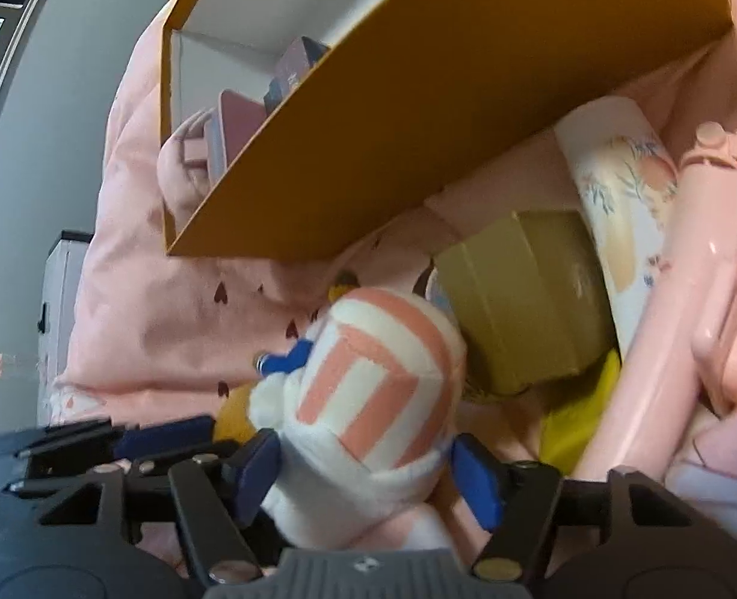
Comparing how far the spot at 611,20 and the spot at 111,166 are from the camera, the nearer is the spot at 611,20.
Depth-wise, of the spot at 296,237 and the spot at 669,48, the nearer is the spot at 669,48.
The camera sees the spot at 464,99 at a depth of 0.167 m.
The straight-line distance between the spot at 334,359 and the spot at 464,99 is 0.116 m.
